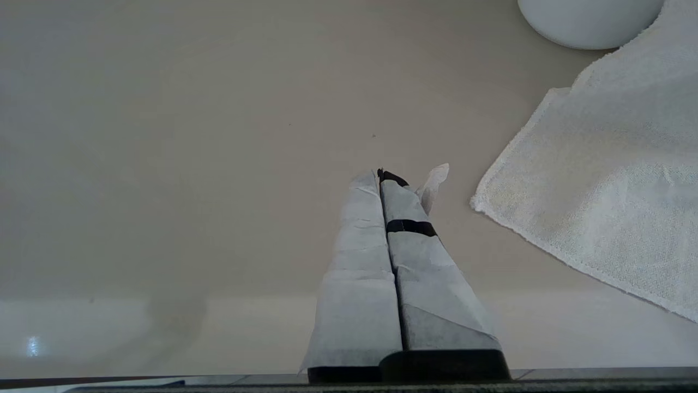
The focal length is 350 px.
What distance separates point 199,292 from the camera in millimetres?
231

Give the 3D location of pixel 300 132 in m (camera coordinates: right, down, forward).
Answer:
(-0.038, -0.049, 0.262)

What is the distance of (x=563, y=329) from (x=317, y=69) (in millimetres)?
246

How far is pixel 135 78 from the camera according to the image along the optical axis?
0.957ft

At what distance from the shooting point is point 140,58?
0.298 m

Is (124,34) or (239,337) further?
(124,34)

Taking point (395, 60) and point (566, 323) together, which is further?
point (395, 60)

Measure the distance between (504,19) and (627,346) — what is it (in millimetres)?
243

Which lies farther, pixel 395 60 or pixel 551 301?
pixel 395 60

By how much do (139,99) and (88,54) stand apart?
0.075m

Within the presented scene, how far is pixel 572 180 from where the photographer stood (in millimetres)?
227

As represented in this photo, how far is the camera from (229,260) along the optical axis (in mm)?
236

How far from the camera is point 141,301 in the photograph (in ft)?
0.763

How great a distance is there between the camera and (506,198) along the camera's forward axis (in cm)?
23.2

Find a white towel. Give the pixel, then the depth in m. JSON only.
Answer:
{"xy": [600, 197], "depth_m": 0.217}

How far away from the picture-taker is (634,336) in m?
0.198

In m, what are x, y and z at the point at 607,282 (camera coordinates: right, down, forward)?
(0.154, 0.051, 0.208)

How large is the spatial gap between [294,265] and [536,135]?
188mm
